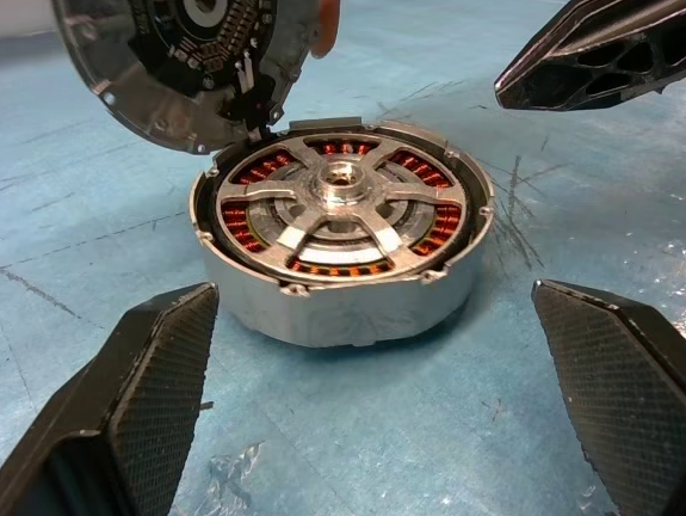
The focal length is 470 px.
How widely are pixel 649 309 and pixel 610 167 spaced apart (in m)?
0.171

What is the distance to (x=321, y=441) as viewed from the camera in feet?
0.390

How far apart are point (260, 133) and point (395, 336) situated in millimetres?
91

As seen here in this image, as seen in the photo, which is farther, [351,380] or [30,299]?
[30,299]

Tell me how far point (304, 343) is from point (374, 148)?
83mm

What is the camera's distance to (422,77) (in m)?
0.328

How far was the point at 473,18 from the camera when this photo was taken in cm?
45.4

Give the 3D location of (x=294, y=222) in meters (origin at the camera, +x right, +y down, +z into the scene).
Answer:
(-0.015, -0.011, 0.143)

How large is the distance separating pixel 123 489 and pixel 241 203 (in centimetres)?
10.2

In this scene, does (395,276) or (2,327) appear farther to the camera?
(2,327)

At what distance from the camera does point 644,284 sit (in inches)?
6.24

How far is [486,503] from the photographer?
0.348ft

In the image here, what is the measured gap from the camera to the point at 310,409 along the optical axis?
126mm

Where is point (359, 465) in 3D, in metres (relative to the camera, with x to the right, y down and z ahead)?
(0.004, 0.051, 0.114)

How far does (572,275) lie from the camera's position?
0.536 ft

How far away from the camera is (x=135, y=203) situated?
212mm

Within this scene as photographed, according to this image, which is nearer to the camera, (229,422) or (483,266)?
(229,422)

